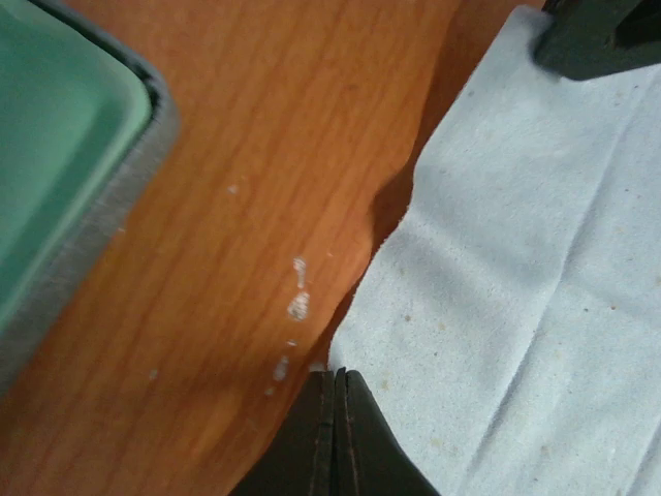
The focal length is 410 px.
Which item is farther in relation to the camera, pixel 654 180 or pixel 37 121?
pixel 654 180

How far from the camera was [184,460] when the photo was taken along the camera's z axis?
0.096 metres

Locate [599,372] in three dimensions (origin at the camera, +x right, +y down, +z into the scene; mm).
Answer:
(77, 35, 112)

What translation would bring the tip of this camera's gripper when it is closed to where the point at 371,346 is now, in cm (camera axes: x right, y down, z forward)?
(1.0, -1.0, 0.7)

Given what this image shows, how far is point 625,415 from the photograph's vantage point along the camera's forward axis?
0.374 ft

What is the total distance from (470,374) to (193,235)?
79mm

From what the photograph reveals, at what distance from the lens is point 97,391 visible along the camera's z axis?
0.302ft

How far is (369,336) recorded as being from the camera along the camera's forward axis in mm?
102

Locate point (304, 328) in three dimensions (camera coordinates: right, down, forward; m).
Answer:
(-0.006, 0.019, 0.099)

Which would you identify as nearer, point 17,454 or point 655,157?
point 17,454

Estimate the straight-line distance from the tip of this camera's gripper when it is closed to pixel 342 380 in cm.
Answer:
0.7

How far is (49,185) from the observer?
8.7 centimetres

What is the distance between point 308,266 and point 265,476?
5.2 cm

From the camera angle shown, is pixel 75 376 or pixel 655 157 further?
pixel 655 157

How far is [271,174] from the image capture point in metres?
0.097

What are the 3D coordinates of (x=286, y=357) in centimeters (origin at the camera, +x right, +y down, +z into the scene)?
(-1.0, 2.6, 9.9)

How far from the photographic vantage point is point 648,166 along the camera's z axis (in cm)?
11.2

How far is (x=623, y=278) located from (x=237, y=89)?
0.376 feet

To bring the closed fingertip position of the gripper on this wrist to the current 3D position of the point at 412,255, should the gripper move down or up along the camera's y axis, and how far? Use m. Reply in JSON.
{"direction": "up", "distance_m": 0.033}

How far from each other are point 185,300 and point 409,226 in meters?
0.057

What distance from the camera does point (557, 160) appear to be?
4.22 inches

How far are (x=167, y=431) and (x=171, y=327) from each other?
0.99 inches

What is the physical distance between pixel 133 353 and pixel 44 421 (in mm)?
24

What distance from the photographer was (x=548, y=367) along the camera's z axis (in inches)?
4.33

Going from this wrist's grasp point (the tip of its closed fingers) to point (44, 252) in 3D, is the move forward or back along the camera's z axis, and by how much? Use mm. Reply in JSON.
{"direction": "back", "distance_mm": 22}
